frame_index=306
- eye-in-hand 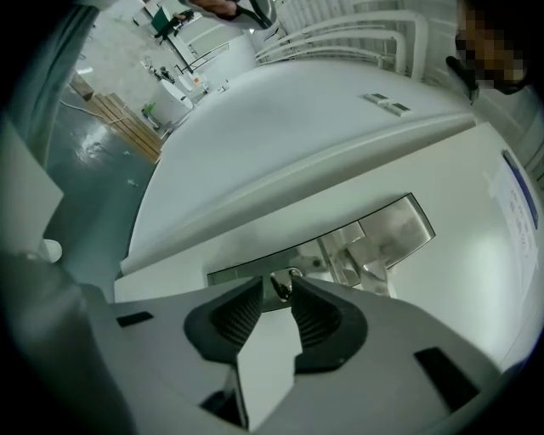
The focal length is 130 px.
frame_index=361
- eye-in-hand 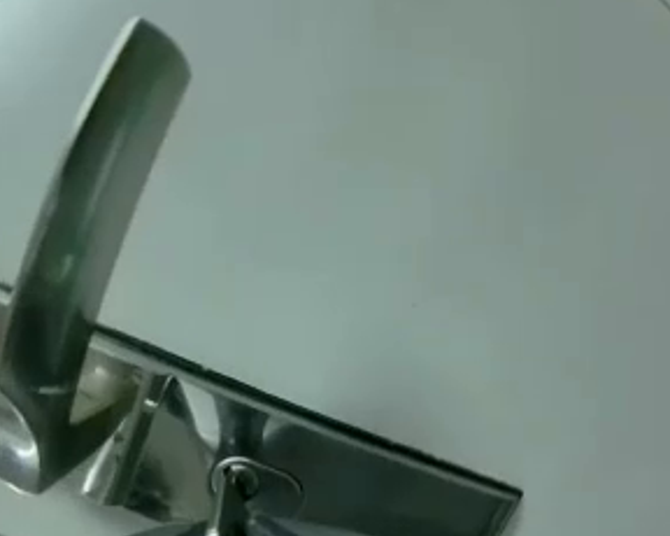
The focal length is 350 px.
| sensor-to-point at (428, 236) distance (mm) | 166 |
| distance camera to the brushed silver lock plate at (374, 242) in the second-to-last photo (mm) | 123 |
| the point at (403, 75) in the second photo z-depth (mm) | 175 |
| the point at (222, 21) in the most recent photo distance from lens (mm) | 158 |
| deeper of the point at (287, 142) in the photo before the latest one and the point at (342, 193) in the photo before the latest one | point at (287, 142) in the photo before the latest one |
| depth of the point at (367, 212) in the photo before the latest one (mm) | 138 |
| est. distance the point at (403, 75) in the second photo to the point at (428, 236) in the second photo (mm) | 80 |
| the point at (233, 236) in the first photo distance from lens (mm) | 198 |
